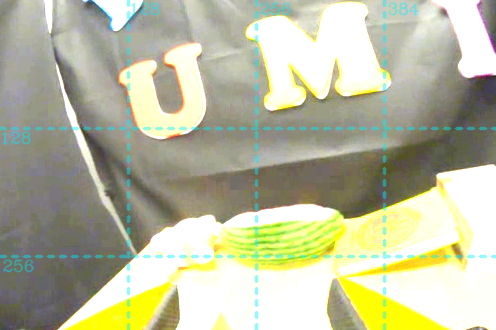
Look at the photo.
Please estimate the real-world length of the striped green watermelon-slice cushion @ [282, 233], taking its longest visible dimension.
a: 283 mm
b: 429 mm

a

